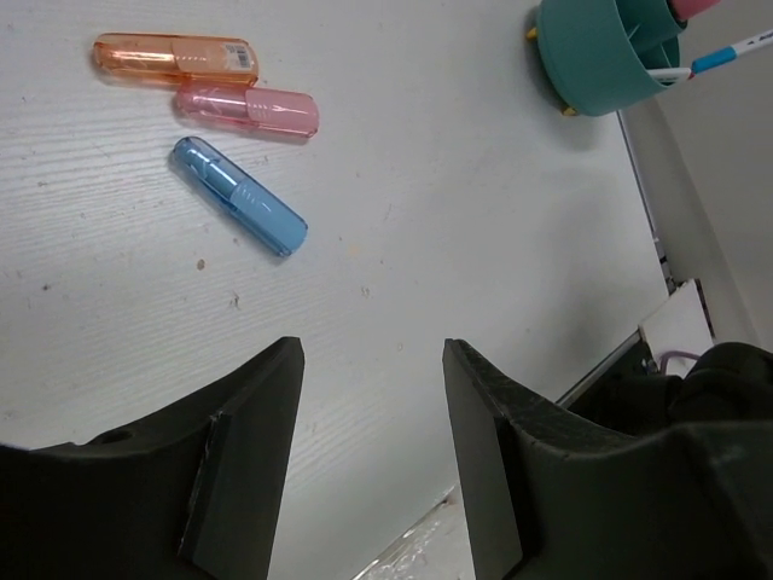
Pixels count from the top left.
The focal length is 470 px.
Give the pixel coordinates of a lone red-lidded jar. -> not in view
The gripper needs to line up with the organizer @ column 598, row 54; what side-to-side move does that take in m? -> 0.202 to the right
